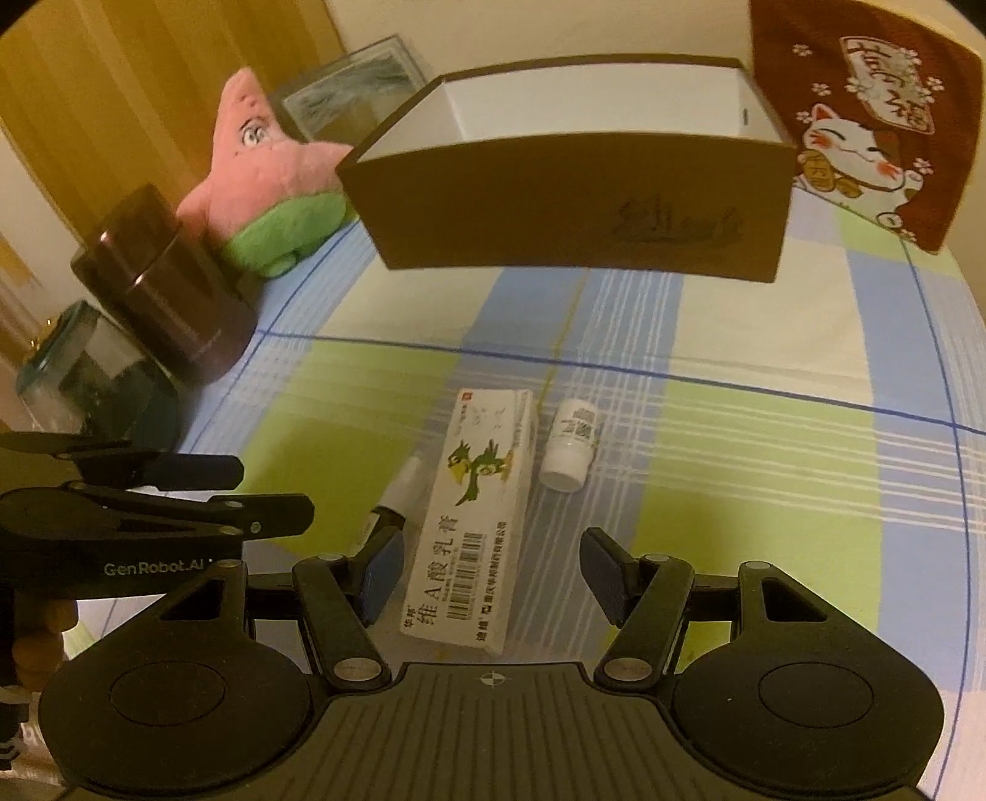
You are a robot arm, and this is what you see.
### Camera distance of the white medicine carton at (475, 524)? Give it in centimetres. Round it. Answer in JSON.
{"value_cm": 20}

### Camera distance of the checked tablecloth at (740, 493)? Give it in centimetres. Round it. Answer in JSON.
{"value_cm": 23}

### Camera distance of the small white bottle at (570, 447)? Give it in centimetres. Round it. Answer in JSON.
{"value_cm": 24}

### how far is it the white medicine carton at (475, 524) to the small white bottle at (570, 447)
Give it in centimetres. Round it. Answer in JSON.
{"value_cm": 7}

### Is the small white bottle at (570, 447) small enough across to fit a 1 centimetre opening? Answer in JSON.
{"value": false}

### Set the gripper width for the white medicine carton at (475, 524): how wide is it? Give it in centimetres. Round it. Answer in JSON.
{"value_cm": 4}

